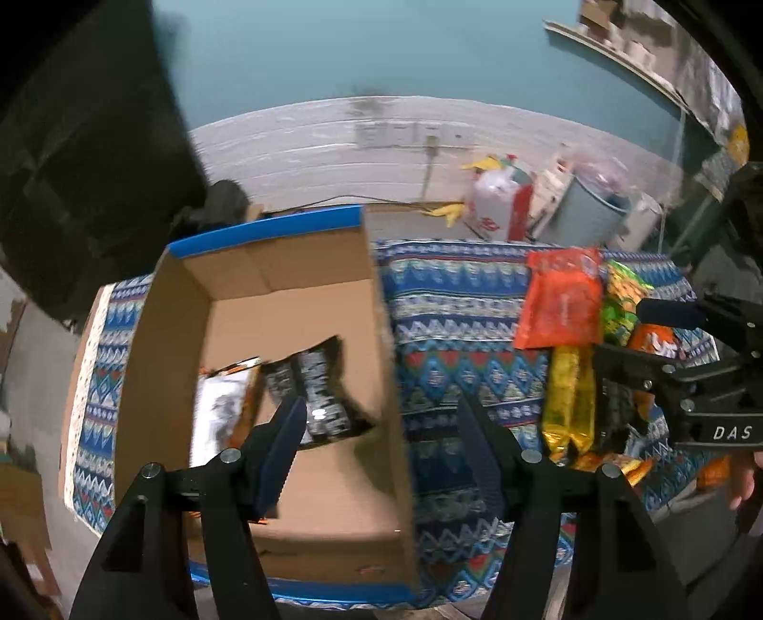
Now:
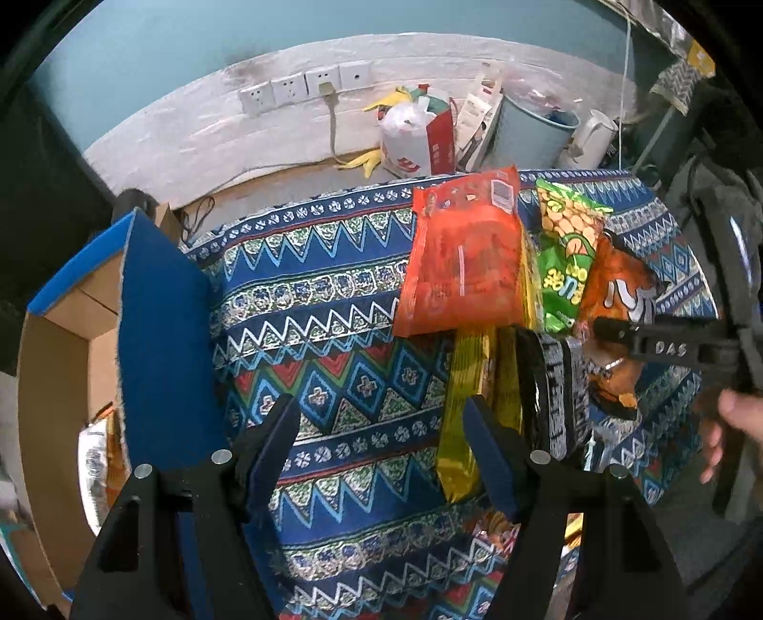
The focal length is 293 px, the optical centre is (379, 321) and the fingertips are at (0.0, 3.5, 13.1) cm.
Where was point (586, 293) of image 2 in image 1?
[632, 338]
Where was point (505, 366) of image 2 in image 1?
[585, 373]
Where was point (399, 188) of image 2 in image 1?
[519, 248]
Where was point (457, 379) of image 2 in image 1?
[556, 380]
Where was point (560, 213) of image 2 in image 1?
[620, 284]
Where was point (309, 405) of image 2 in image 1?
[462, 382]
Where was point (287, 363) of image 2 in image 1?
[448, 351]
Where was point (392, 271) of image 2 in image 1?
[513, 305]
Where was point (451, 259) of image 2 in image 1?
[557, 302]
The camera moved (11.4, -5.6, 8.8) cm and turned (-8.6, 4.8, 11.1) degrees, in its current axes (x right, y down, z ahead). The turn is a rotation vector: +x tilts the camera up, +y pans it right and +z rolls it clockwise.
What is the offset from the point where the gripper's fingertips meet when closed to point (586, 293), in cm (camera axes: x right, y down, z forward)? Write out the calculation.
Same point in image 1: (632, 338)
Lens distortion: too large to triangulate
Depth by eye ≈ 21.2 cm
Right of the camera ≈ 18.4 cm
Down from the camera ≈ -2.5 cm
From the fingertips = (right, down, depth) − fingertips = (18.4, -2.5, 21.2) − (0.0, 3.5, 13.1) = (18.4, -6.0, 8.1) cm
Between the fingers? no
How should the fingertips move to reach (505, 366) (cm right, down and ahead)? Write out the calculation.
Same point in image 1: (585, 373)
Lens distortion: large, but it mostly cancels out here
With the camera's turn undone = (585, 373) rotated by (8.6, -4.8, -11.1) degrees = (551, 291)
Parallax in y = 291 − 366 = -75 px
Pixels from centre = 291 − 321 = -30 px
Depth = (focal length × move down − pixels from centre × move ahead) / parallax = (293 × (-5.6) − (-30) × 8.8) / (-75) = (-1640.8 − (-264)) / (-75) = -1376.8 / (-75) = 18.4 cm
Right of the camera ≈ 8.6 cm
Down from the camera ≈ 3.1 cm
From the fingertips = (right, down, depth) − fingertips = (8.6, 3.1, 18.4) − (0.0, 3.5, 13.1) = (8.6, -0.4, 5.3) cm
Between the fingers? no
